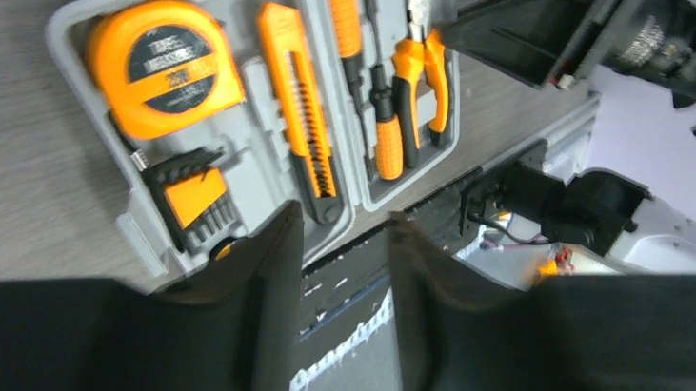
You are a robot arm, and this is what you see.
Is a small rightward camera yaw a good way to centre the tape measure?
no
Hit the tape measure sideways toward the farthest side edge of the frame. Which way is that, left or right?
right
